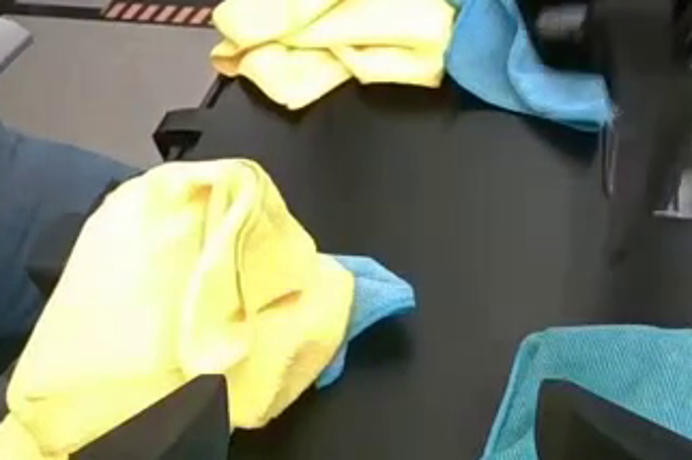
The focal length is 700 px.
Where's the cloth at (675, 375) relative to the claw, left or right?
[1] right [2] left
[1] right
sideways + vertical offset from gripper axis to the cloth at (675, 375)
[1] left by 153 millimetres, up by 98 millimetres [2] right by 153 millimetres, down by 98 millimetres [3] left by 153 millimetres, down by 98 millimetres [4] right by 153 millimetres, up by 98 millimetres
[2] right by 153 millimetres, down by 98 millimetres
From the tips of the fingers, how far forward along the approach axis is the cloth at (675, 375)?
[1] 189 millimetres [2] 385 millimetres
[1] 189 millimetres
